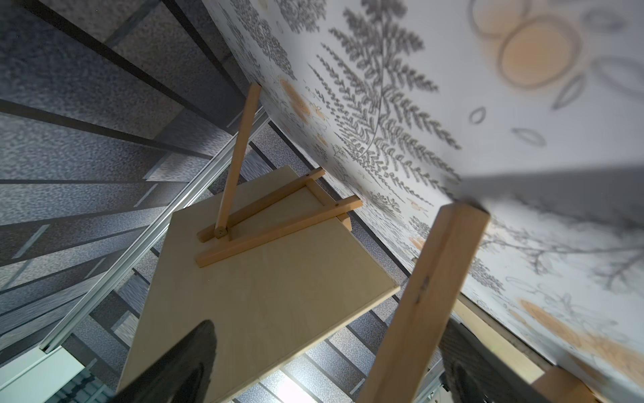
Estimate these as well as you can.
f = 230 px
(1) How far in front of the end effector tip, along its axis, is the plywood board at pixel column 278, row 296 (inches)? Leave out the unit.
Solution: 5.3
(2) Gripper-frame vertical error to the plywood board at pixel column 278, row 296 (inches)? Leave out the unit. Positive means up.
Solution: -5.0
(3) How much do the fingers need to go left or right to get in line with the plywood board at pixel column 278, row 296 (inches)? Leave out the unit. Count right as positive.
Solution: -2.3
